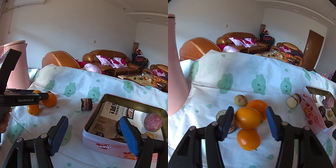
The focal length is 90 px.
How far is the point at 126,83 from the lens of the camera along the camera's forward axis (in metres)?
0.294

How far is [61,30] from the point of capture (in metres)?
2.055

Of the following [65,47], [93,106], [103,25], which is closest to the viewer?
[93,106]

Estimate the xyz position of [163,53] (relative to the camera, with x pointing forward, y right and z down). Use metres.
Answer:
(2.675, 3.347, -1.459)

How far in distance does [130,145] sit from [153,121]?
148 millimetres

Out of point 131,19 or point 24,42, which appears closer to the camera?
point 24,42

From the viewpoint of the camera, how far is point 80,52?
2607mm

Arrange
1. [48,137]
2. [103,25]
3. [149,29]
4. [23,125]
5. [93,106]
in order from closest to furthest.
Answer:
[48,137]
[23,125]
[93,106]
[103,25]
[149,29]

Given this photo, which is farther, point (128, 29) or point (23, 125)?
point (128, 29)

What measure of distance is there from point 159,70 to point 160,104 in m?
3.461

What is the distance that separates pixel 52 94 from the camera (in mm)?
258

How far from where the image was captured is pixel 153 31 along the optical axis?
9.173 feet

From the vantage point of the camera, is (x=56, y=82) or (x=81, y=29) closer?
(x=56, y=82)

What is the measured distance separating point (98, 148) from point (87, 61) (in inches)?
99.50

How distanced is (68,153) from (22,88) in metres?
0.328

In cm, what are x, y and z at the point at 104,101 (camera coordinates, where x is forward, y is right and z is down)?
(25.9, 5.9, 5.1)

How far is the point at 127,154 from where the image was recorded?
0.350 ft

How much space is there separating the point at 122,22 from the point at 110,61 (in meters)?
2.187

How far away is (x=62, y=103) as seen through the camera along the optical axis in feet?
0.900

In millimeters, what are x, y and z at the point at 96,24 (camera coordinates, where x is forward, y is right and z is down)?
(2482, 361, -1925)

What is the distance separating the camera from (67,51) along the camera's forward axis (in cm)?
238.7

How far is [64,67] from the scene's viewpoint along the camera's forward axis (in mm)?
406

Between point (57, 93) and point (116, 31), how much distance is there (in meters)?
3.639
